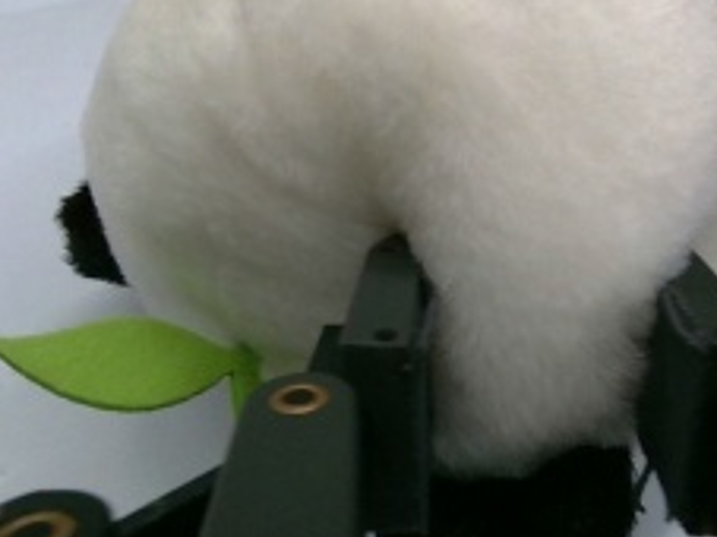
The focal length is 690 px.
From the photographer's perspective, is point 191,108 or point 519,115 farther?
point 191,108

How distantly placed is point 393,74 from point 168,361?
0.078 meters

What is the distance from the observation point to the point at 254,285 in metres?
0.118

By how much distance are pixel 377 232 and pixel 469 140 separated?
0.072ft

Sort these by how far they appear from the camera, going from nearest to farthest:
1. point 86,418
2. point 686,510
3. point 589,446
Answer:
point 686,510
point 589,446
point 86,418

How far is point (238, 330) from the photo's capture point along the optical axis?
13.0cm

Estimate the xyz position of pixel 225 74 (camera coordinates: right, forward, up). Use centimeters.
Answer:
(-2.1, 11.6, 3.2)

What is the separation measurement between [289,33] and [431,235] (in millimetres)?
43

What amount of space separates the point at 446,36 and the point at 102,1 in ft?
0.706

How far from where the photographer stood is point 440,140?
0.278ft

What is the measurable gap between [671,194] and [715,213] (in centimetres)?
1.3

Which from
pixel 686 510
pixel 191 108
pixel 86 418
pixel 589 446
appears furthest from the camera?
pixel 86 418

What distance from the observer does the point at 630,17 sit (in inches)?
3.76

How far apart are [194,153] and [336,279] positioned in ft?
0.099

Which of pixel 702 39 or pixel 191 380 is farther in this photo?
pixel 191 380

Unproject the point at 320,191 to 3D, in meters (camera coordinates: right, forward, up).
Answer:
(-0.005, 0.099, 0.011)

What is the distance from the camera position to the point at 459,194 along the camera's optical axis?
0.280 feet

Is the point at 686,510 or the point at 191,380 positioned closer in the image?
the point at 686,510

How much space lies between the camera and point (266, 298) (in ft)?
0.390

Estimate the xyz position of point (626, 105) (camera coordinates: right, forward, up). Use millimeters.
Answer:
(39, 95, 24)

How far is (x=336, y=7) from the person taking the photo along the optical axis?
0.101 m

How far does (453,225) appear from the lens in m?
0.087

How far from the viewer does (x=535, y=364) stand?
0.087 metres
